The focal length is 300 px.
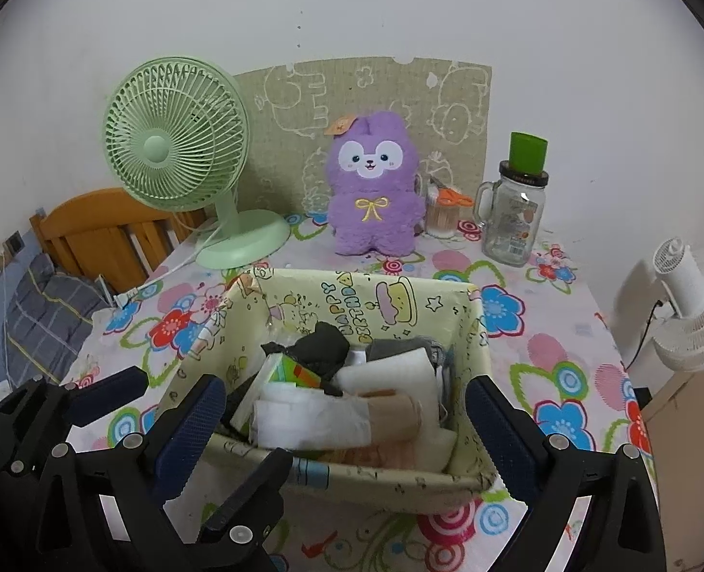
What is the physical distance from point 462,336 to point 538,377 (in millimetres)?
123

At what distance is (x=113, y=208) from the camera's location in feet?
1.84

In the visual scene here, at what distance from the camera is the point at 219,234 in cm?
46.4

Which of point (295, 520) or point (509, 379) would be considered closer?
point (295, 520)

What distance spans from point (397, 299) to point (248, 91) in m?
0.45

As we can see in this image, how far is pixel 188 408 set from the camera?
8.0 centimetres

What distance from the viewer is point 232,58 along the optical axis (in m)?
0.37

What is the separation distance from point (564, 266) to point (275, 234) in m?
0.47

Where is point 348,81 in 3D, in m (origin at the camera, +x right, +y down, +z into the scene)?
(-0.003, -0.325, 0.391)

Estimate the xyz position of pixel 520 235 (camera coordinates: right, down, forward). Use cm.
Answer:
(23.1, -7.0, 35.6)

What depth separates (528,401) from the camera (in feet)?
0.76

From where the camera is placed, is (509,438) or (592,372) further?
(592,372)

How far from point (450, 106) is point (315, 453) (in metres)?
0.48

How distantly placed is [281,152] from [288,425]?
479 mm

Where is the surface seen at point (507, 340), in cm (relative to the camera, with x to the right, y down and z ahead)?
(17.1, 5.9, 29.1)

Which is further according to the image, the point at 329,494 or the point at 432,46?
the point at 432,46

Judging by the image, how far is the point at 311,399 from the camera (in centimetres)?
14.7

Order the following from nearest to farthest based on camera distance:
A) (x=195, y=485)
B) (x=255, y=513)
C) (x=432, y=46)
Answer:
(x=255, y=513) < (x=195, y=485) < (x=432, y=46)

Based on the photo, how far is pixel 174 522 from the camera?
0.15 meters

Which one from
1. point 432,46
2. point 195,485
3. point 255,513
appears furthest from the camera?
point 432,46

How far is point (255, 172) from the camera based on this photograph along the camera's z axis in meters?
0.52

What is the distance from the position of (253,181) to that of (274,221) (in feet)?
0.38

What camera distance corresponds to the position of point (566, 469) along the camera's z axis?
0.05 metres
